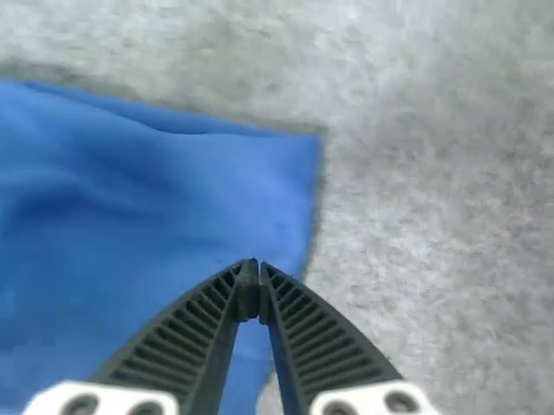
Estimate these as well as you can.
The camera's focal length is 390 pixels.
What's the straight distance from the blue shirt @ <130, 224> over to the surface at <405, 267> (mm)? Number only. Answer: 133
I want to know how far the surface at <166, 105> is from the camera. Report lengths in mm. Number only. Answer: 182
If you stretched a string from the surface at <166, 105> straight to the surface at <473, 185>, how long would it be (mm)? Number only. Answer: 145
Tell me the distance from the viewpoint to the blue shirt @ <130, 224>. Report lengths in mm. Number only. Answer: 190
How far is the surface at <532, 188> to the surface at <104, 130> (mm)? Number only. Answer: 194
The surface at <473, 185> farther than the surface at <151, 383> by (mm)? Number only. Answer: 97
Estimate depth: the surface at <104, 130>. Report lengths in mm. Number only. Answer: 179
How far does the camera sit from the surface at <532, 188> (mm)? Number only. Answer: 173
